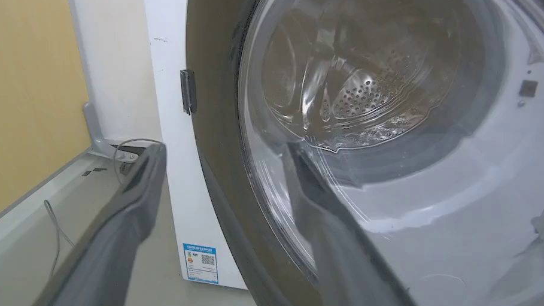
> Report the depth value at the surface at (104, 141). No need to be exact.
~105 cm
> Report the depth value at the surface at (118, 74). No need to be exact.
~95 cm
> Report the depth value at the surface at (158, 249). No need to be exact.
~74 cm
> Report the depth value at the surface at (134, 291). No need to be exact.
~63 cm
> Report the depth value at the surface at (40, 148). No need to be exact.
~80 cm
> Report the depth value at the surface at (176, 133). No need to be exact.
~45 cm
